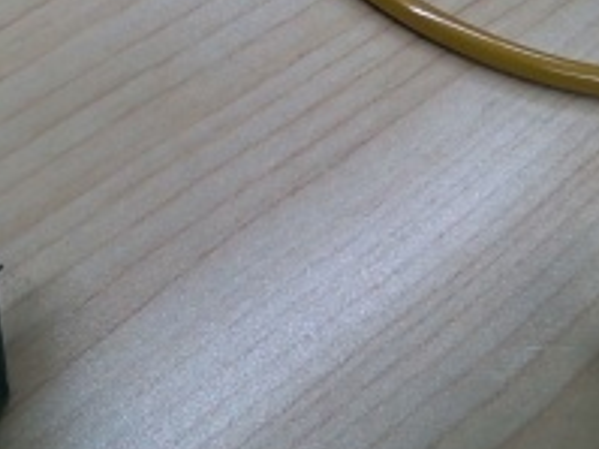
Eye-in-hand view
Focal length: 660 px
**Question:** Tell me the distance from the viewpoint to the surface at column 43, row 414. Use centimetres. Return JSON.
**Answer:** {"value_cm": 9.1}

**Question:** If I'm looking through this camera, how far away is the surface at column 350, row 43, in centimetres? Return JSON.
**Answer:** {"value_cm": 12.4}

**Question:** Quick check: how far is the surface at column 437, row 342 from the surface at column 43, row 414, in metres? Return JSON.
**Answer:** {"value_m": 0.059}

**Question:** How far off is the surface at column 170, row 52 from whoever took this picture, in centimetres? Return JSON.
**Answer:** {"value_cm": 12.1}

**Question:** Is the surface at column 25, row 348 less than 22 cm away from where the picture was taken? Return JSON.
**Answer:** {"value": true}

